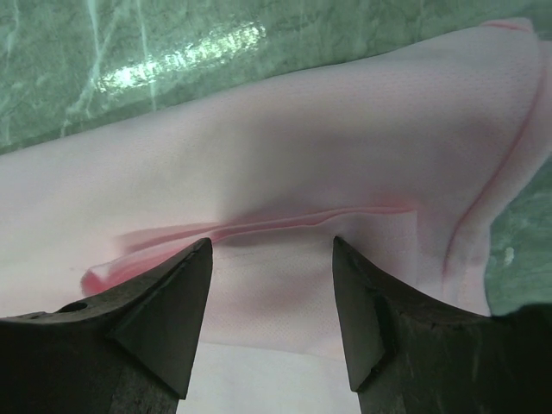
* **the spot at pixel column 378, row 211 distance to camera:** 14.0 centimeters.
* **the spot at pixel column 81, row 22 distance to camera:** 12.9 centimeters.
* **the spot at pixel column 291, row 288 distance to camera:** 16.3 centimeters.
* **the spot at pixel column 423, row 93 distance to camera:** 11.6 centimeters.
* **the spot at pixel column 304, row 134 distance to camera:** 13.0 centimeters.
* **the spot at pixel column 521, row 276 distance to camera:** 14.5 centimeters.
